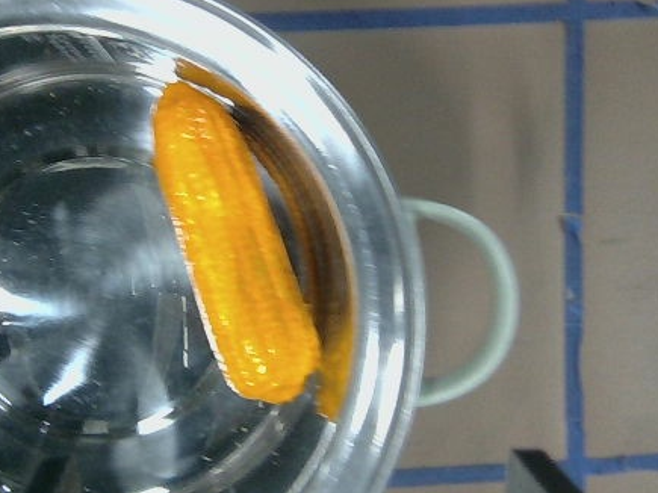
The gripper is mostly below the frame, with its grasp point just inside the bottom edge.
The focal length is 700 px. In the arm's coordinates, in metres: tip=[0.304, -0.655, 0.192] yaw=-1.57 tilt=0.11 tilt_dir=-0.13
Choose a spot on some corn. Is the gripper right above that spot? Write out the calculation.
Corn: at (259, 328)
Where the gripper would land: (264, 376)
Gap right in the image ≈ -0.002 m
Gap up in the image ≈ 0.018 m
Image right, in the arm's axes = (cos(yaw), sin(yaw)) = (cos(-1.57), sin(-1.57)) = (0.001, -1.000)
Image up, in the arm's axes = (-sin(yaw), cos(yaw)) = (1.000, 0.001)
Move = gap right · image right + gap up · image up = -0.002 · (0.001, -1.000) + 0.018 · (1.000, 0.001) = (0.018, 0.002) m
Target = tip + move = (0.304, -0.655) + (0.018, 0.002) = (0.322, -0.653) m
Distance to move = √(0.018² + 0.002²) = 0.018 m
Lined up (within 0.02 m)? 0.018 < 0.02, so yes
